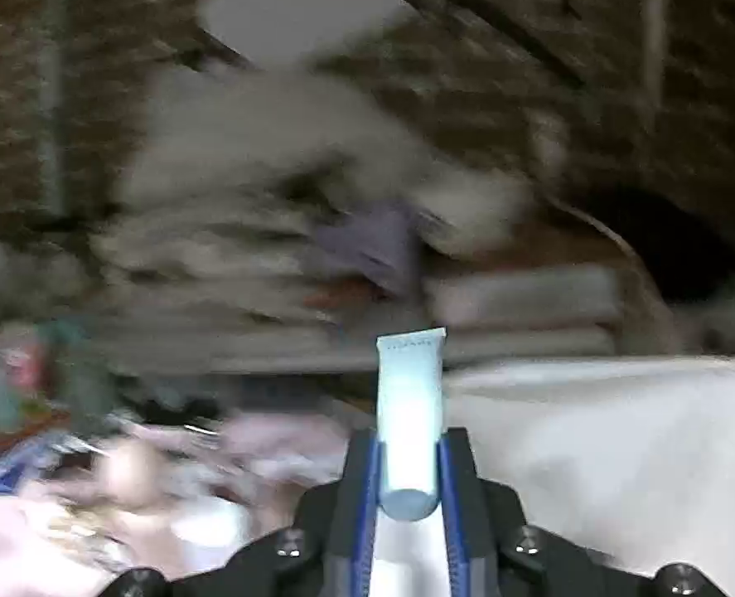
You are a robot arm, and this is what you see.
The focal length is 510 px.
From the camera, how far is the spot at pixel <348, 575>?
About 7 cm.
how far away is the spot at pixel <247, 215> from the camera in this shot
About 46 cm.
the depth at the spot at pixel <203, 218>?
About 46 cm.
